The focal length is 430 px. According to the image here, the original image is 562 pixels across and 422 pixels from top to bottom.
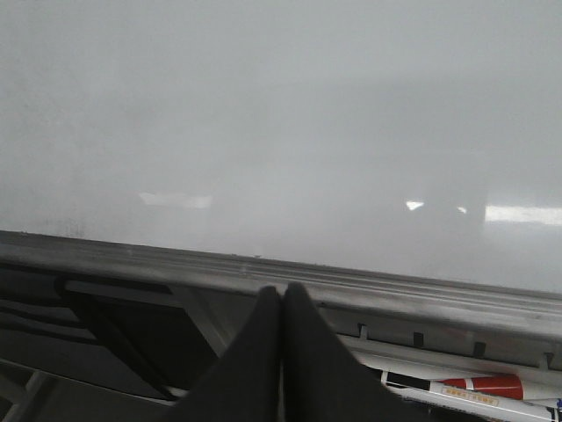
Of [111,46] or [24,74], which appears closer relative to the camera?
[111,46]

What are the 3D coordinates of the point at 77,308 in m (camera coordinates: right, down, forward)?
(-0.208, 0.107, 0.436)

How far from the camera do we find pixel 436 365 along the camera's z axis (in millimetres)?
312

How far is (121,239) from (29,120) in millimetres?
101

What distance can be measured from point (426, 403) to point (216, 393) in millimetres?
280

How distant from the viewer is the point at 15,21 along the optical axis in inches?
10.84

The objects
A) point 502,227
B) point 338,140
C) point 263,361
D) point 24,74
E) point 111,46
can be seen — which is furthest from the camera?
point 24,74

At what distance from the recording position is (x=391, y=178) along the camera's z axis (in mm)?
201

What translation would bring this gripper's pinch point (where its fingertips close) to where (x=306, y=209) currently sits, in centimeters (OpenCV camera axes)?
(1.0, -2.8, 10.0)

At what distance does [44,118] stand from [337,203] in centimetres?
19.6

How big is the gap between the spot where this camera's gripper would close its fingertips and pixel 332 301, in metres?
0.092

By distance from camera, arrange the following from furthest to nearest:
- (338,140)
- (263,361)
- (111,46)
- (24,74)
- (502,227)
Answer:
(24,74) → (111,46) → (338,140) → (502,227) → (263,361)

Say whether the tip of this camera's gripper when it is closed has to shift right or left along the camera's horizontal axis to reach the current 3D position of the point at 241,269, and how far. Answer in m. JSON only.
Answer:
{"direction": "left", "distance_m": 0.024}

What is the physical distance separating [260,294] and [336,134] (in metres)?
0.120

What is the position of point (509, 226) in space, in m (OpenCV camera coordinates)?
(0.096, 0.011, 0.186)

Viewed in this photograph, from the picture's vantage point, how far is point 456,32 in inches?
7.33

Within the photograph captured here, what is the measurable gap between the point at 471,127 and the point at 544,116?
28 millimetres

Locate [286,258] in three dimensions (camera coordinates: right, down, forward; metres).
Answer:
(0.001, 0.029, 0.222)

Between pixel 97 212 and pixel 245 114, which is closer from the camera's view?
pixel 245 114

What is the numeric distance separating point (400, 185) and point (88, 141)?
0.612 feet

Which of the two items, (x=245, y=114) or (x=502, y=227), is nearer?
(x=502, y=227)

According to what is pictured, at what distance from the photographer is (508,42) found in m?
0.179

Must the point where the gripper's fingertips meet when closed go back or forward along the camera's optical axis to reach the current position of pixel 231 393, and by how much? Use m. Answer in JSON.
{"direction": "back", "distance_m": 0.050}

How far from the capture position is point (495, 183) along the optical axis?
186 millimetres

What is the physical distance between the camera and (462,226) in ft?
0.631

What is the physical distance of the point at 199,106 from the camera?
0.768ft

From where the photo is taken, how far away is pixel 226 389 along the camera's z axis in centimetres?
6.8
